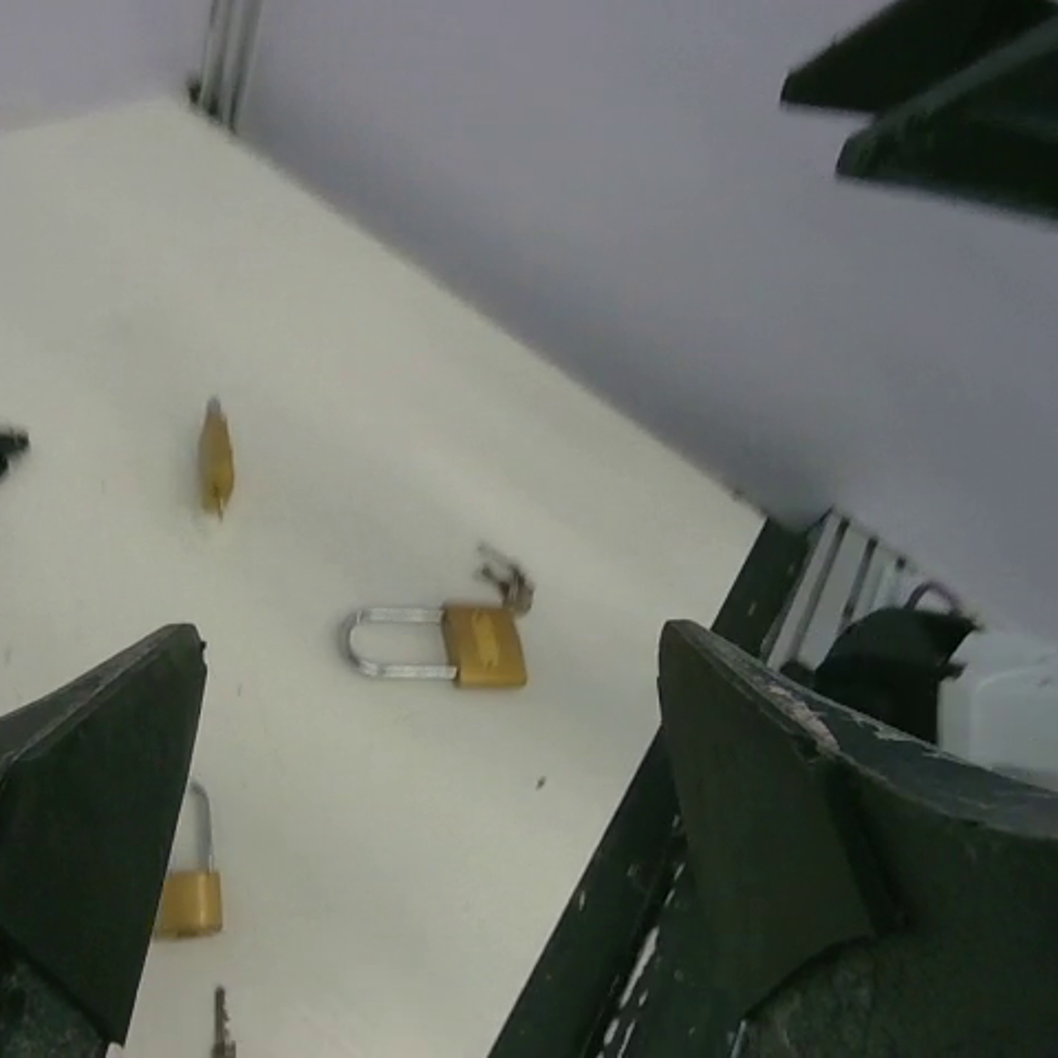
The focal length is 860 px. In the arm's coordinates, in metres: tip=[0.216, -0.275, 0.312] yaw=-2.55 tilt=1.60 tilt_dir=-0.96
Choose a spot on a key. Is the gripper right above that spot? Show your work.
Key: at (219, 1008)
Going straight down, the gripper lands at: (202, 1023)
Gap right in the picture ~ 0.007 m
Gap up in the picture ~ 0.006 m
Picture right, in the arm's axes = (cos(yaw), sin(yaw)) = (cos(-2.55), sin(-2.55)) = (-0.830, -0.558)
Picture up, in the arm's axes = (-sin(yaw), cos(yaw)) = (0.558, -0.830)
Move = gap right * picture right + gap up * picture up = 0.007 * (-0.830, -0.558) + 0.006 * (0.558, -0.830) = (-0.002, -0.009) m
Goal = tip + move = (0.216, -0.275) + (-0.002, -0.009) = (0.214, -0.284) m
Distance to move = sqrt((-0.002)**2 + (-0.009)**2) = 0.009 m
Lined up (within 0.02 m)? 0.009 < 0.02, so yes
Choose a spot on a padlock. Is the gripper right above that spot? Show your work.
Padlock: at (479, 633)
Going straight down, the gripper lands at: (202, 1023)
Gap right in the picture ~ 0.129 m
Gap up in the picture ~ 0.221 m
Picture right, in the arm's axes = (cos(yaw), sin(yaw)) = (cos(-2.55), sin(-2.55)) = (-0.830, -0.558)
Picture up, in the arm's axes = (-sin(yaw), cos(yaw)) = (0.558, -0.830)
Move = gap right * picture right + gap up * picture up = 0.129 * (-0.830, -0.558) + 0.221 * (0.558, -0.830) = (0.016, -0.255) m
Goal = tip + move = (0.216, -0.275) + (0.016, -0.255) = (0.232, -0.530) m
Distance to move = sqrt(0.016**2 + (-0.255)**2) = 0.256 m
Lined up (within 0.02 m)? 0.256 >= 0.02, so no
